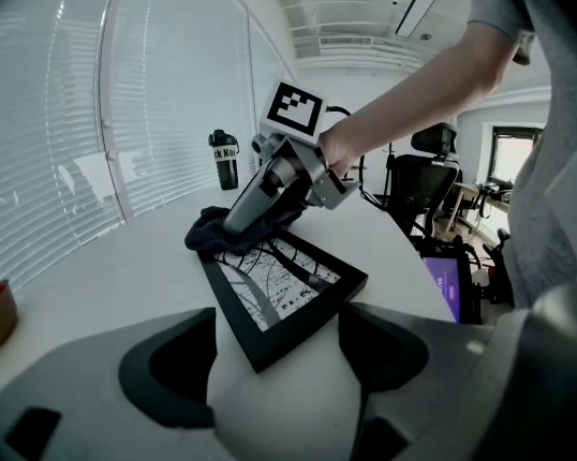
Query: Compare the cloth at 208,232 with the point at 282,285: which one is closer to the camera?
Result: the point at 282,285
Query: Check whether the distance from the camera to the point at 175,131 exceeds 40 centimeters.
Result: yes
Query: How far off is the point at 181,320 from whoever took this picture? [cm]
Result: around 7.1 centimeters
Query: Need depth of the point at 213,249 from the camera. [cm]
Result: around 18.8 centimeters
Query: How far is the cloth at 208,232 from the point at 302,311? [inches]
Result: around 5.5 inches
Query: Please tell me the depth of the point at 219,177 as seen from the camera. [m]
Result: around 0.567 meters
